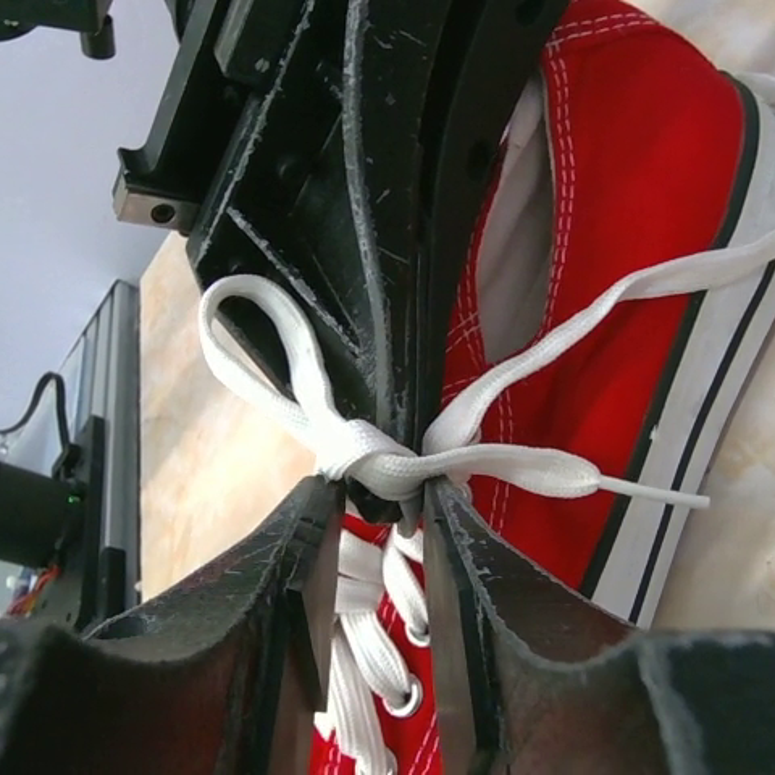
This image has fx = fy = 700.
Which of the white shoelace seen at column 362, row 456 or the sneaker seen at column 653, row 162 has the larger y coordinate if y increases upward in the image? the sneaker
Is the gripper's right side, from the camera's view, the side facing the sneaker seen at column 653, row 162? yes
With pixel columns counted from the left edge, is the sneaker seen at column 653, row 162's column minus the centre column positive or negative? positive
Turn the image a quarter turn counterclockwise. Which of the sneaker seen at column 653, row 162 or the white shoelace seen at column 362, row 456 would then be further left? the sneaker
